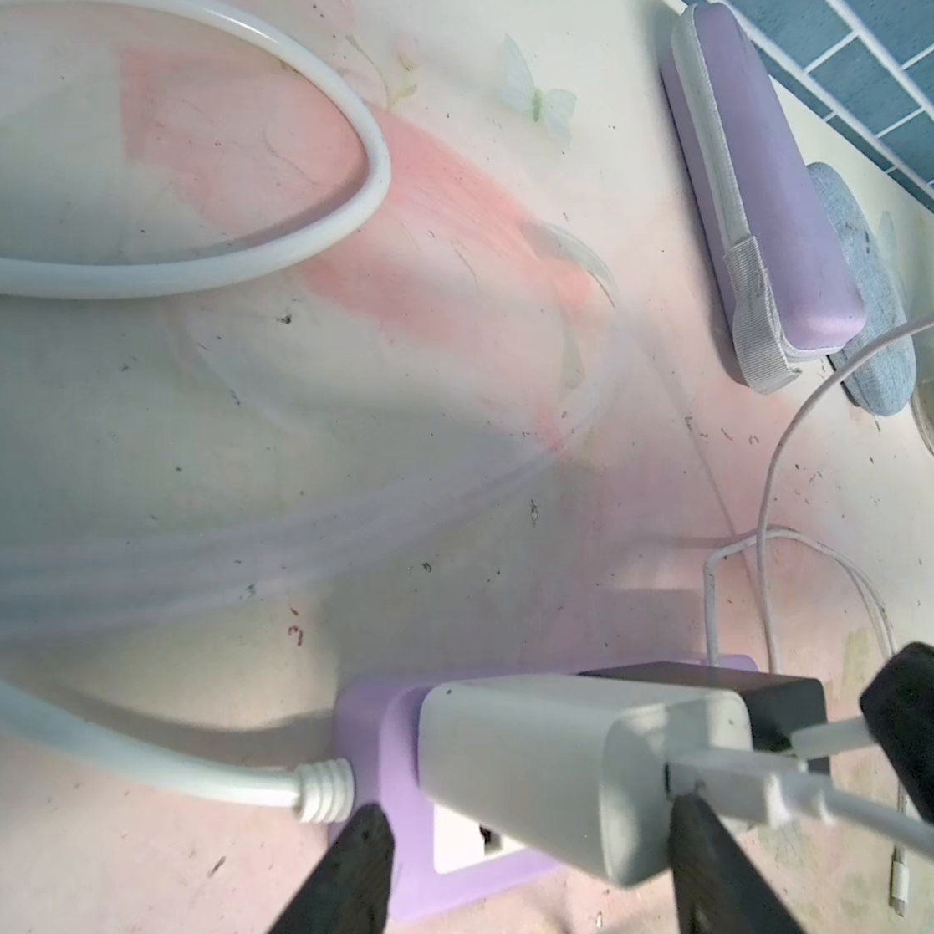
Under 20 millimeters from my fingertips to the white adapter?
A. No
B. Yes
B
